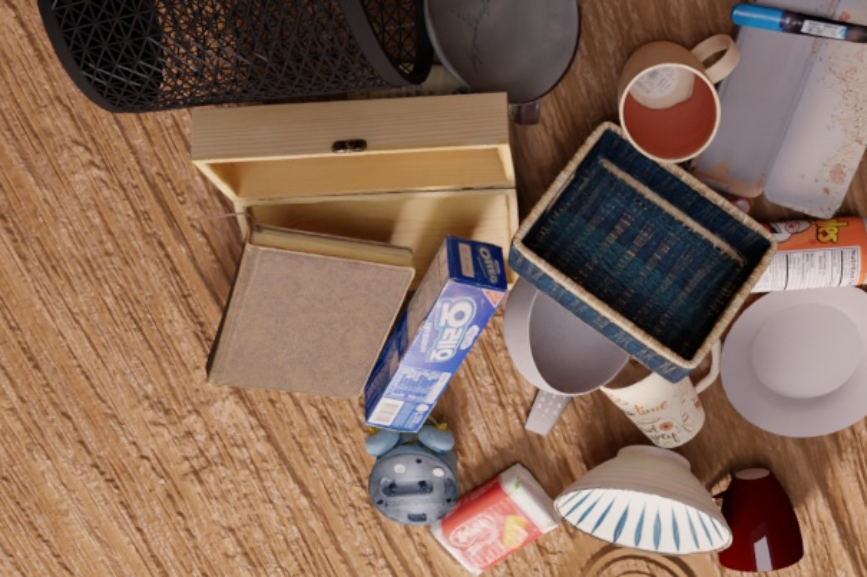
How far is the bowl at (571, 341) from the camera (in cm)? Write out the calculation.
Opposite edges: (506, 302), (613, 379)
Actual size ≈ 12.1 cm
Size in the image = √((613 − 506)² + (379 − 302)²) = 132 px
Focal length ≈ 1310 px
Depth = focal length × actual size / size in the image = 1310 × 12.1 / 132 = 120.1 cm
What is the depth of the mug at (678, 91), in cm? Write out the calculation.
Opposite edges: (674, 42), (674, 164)
Actual size ≈ 10.2 cm
Size in the image = 164 − 42 = 122 px
Depth = focal length × actual size / size in the image = 1310 × 10.2 / 122 = 109.5 cm
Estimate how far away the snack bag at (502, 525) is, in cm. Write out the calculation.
Opposite edges: (446, 550), (543, 488)
Actual size ≈ 11.9 cm
Size in the image = √((543 − 446)² + (550 − 488)²) = 115 px
Depth = focal length × actual size / size in the image = 1310 × 11.9 / 115 = 135.6 cm
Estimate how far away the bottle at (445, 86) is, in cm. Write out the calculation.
Opposite edges: (352, 96), (538, 124)
Actual size ≈ 16.1 cm
Size in the image = √((538 − 352)² + (124 − 96)²) = 188 px
Depth = focal length × actual size / size in the image = 1310 × 16.1 / 188 = 112.2 cm
